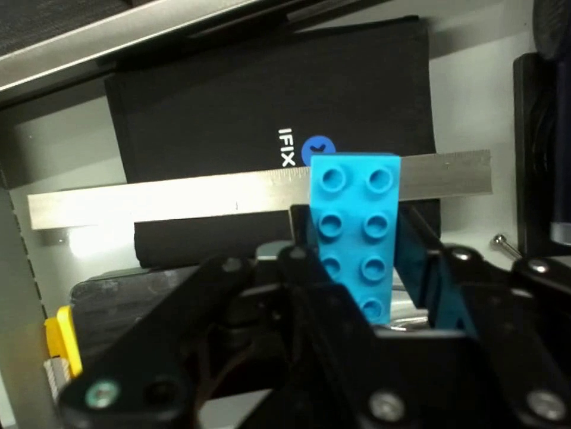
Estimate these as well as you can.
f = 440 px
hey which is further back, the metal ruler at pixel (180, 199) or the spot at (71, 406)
the metal ruler at pixel (180, 199)

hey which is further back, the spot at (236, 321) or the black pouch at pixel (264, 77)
the black pouch at pixel (264, 77)

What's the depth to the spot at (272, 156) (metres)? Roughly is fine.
0.29 m

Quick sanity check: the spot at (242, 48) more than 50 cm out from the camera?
no

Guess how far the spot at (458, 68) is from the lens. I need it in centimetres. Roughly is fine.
29 cm

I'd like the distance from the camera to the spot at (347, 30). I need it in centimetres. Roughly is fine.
28 cm

